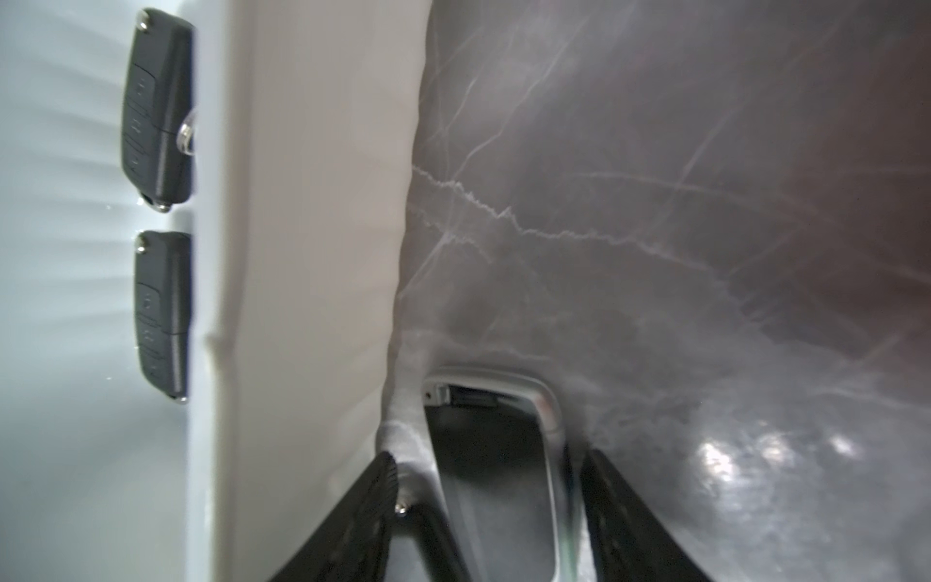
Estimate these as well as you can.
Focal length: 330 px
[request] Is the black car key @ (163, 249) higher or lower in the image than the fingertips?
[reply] higher
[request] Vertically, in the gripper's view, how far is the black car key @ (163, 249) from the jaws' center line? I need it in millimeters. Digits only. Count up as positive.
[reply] +42
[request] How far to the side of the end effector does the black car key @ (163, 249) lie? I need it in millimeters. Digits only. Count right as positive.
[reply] -125
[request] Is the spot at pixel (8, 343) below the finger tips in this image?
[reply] no
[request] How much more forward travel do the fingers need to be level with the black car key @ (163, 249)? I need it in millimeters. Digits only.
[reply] 57
